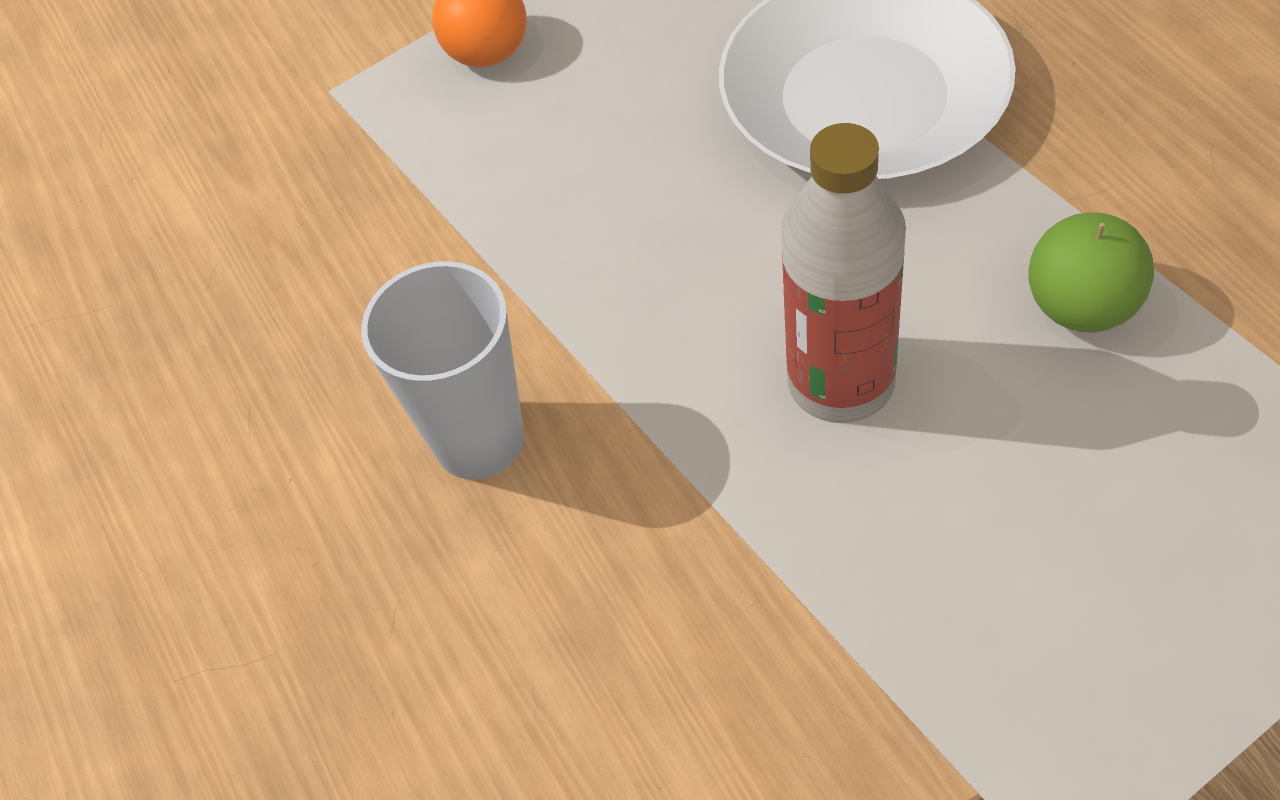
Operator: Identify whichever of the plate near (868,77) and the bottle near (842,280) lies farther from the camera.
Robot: The plate.
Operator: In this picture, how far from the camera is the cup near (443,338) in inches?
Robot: Approx. 30.3 inches.
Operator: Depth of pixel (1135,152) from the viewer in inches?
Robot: Approx. 34.1 inches.
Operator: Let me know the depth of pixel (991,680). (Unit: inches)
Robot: Approx. 27.5 inches.
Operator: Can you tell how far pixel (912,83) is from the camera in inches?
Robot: Approx. 35.8 inches.
